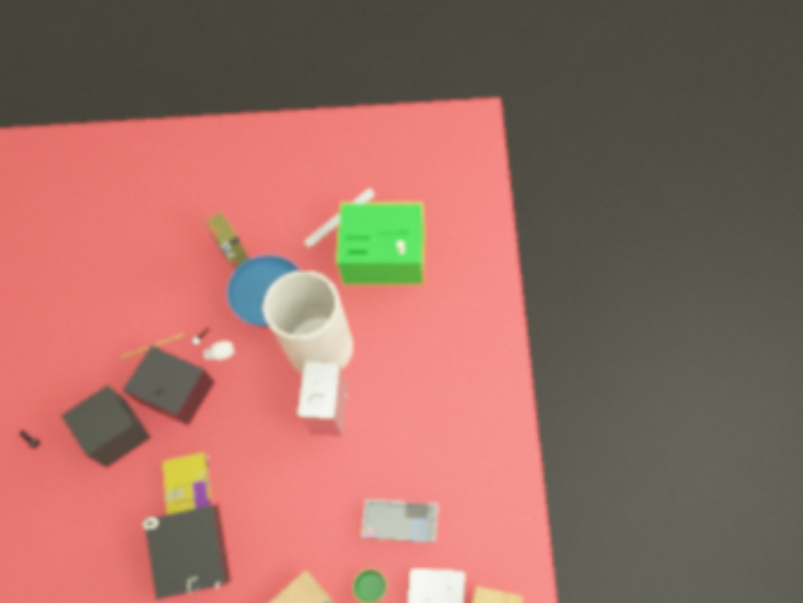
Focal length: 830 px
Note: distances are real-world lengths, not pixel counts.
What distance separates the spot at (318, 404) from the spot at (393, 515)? 0.146m
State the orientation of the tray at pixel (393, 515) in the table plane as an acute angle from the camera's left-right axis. 5°
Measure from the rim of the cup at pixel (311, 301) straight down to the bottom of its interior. 0.115m
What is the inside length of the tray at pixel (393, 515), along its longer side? 0.073m
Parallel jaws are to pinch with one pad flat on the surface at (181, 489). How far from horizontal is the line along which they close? 90°
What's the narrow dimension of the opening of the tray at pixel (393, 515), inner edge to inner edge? 0.034m
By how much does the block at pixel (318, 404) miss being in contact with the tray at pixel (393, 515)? 0.080m
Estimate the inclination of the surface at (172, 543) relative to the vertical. 76°
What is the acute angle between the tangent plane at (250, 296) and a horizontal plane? 2°
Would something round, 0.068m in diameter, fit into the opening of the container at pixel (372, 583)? No
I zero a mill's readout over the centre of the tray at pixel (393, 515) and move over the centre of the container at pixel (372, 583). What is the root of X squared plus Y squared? 0.074m
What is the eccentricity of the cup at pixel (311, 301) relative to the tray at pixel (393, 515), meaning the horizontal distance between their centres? 0.228m
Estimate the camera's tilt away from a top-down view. 25°
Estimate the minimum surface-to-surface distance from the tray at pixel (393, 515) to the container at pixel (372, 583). 0.032m
